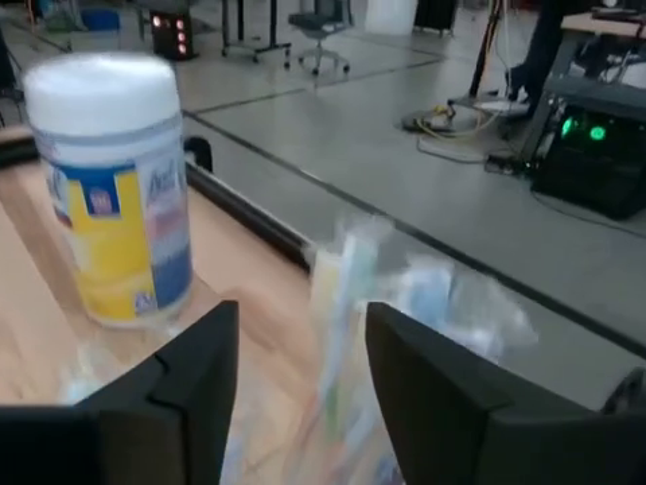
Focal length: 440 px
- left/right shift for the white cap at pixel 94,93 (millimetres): 117 left
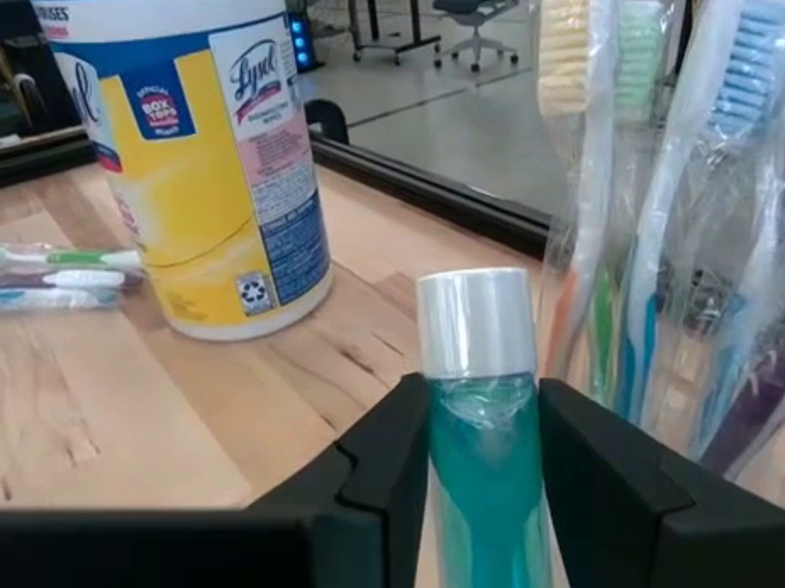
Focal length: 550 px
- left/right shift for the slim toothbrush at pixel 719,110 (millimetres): 49 right
